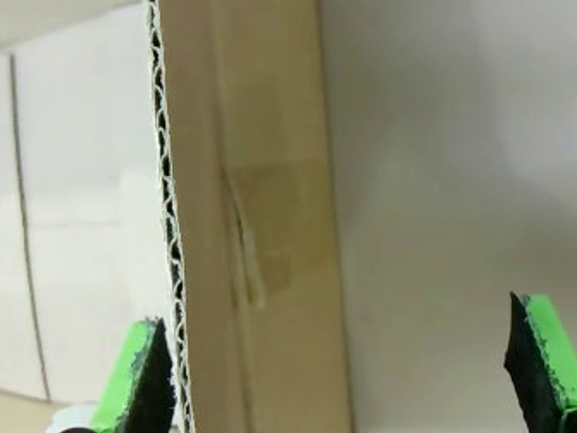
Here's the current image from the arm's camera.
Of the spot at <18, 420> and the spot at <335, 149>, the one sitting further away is the spot at <18, 420>.
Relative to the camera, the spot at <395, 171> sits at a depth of 29.0 cm.
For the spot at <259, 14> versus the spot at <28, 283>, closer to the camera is the spot at <259, 14>.
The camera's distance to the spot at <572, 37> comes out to 24.8 cm.
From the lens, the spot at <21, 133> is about 38.9 cm away.
